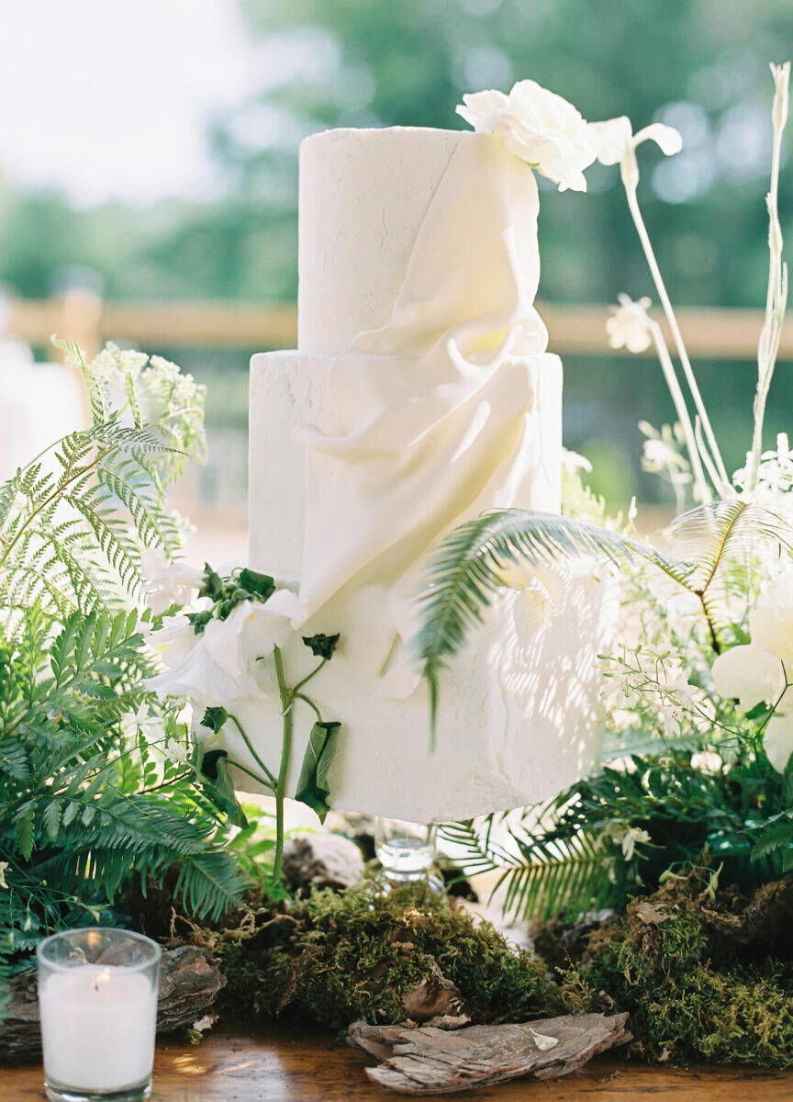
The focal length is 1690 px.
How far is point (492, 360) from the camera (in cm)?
94.3
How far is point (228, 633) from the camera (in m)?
0.947
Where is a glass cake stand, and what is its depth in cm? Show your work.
Pixel: (407, 853)
Edge pixels: (379, 816), (440, 893)
Size in the image = √((440 - 379)² + (893 - 816)²) = 98 px
Real size ≈ 6.3 cm
Depth = focal length × real size / size in the image = 1690 × 6.3 / 98 = 108.6 cm
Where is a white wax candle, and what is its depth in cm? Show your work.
Pixel: (98, 1027)
Edge pixels: (93, 964), (103, 1090)
Size in the image = √((103 - 93)² + (1090 - 964)²) = 126 px
Real size ≈ 6.4 cm
Depth = focal length × real size / size in the image = 1690 × 6.4 / 126 = 85.8 cm
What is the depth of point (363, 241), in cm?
95.6
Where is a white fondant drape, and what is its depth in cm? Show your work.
Pixel: (430, 403)
Edge pixels: (351, 650), (513, 156)
Size in the image = √((513 - 351)² + (650 - 156)²) = 520 px
Real size ≈ 28.9 cm
Depth = focal length × real size / size in the image = 1690 × 28.9 / 520 = 93.9 cm
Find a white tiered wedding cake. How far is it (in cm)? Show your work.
Pixel: (417, 469)
Edge pixels: (395, 128), (439, 816)
Size in the image = √((439 - 395)² + (816 - 128)²) = 689 px
Real size ≈ 38.8 cm
Depth = focal length × real size / size in the image = 1690 × 38.8 / 689 = 95.2 cm
